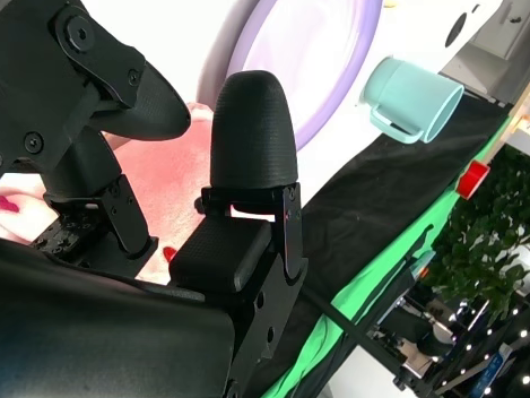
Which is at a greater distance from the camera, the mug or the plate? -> mug
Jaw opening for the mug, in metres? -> 0.106
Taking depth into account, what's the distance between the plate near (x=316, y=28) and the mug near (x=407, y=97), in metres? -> 0.194
